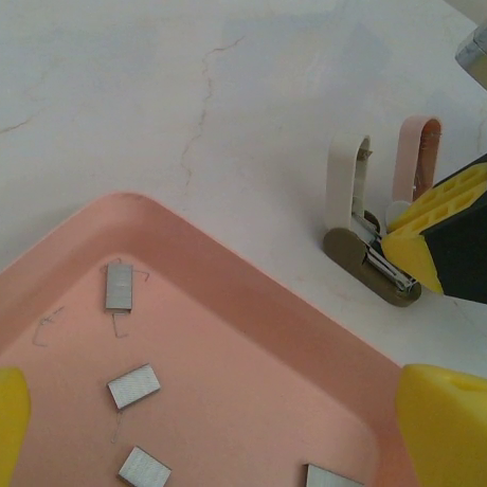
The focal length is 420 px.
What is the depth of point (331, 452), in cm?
18.8
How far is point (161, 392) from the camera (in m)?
0.186
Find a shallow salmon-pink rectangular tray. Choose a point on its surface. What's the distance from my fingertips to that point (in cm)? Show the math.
Where the fingertips would meet: at (211, 387), depth ~ 9.4 cm
Shallow salmon-pink rectangular tray: at (271, 391), depth ~ 19.8 cm
Forward = object depth - fingertip depth = 19.8 - 9.4 = 10.4 cm
Right of the fingertips ~ 3.0 cm
Down from the fingertips ~ 4.1 cm
Straight-line distance = sqrt(forward**2 + right**2 + down**2) = sqrt(10.4**2 + 3.0**2 + 4.1**2) = 11.6 cm
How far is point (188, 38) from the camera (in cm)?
37.1
